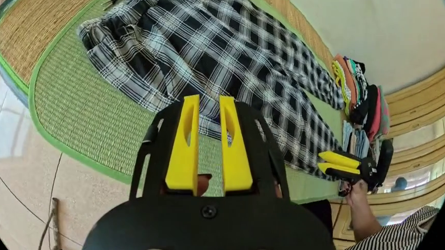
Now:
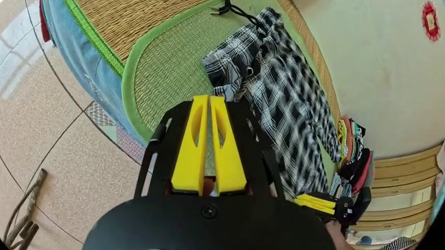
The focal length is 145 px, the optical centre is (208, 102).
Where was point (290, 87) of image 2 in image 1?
[226, 36]
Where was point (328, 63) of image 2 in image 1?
[297, 4]
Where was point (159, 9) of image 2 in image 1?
[50, 32]
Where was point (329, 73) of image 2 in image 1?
[303, 15]
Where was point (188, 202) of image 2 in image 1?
on the gripper
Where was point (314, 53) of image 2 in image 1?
out of view
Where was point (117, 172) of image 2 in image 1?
[113, 181]
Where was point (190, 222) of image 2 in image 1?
on the gripper
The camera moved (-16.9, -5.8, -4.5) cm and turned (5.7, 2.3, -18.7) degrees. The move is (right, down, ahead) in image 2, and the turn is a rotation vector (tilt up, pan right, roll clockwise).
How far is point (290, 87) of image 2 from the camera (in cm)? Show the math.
Same point in image 1: (226, 36)
Lens distortion: too large to triangulate
Estimated depth: about 37.5 cm
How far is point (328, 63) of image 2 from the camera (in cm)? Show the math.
Same point in image 1: (297, 4)
Lens distortion: too large to triangulate
Estimated depth: about 79.6 cm
